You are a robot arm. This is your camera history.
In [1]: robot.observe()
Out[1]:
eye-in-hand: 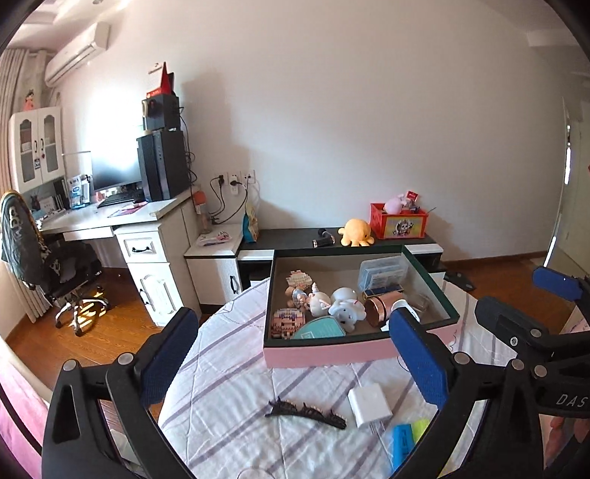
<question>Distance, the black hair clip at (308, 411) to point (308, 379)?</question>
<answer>5.4 cm.</answer>
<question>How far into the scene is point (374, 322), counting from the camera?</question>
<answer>32.9 cm.</answer>
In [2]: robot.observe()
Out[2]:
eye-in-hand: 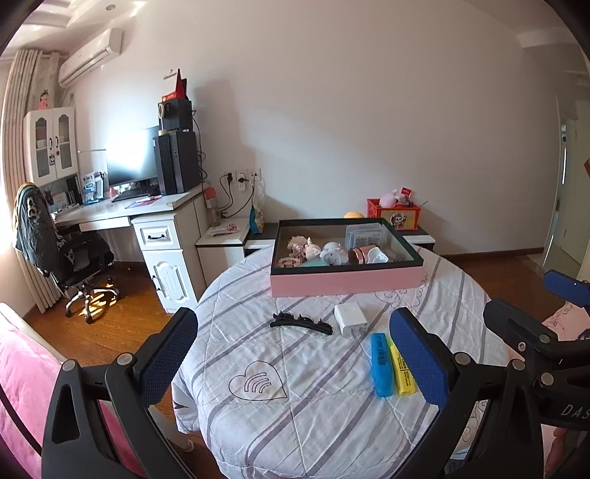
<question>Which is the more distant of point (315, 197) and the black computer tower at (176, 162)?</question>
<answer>Point (315, 197).</answer>
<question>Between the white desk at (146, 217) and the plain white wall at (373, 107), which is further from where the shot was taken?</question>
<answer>The plain white wall.</answer>
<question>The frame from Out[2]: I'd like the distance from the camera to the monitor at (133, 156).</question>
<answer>129.2 cm.</answer>
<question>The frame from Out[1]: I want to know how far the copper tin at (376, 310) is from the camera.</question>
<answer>32.4 cm.</answer>
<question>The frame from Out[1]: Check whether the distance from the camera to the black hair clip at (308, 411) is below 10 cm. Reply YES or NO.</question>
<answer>NO.</answer>
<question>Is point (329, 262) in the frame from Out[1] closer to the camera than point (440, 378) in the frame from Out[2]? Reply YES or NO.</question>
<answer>NO.</answer>
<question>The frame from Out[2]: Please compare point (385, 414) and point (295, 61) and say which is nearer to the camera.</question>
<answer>Point (385, 414).</answer>
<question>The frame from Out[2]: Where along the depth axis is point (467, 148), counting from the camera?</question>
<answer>139.5 cm.</answer>
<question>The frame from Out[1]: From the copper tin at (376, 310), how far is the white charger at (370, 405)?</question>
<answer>14.9 cm.</answer>
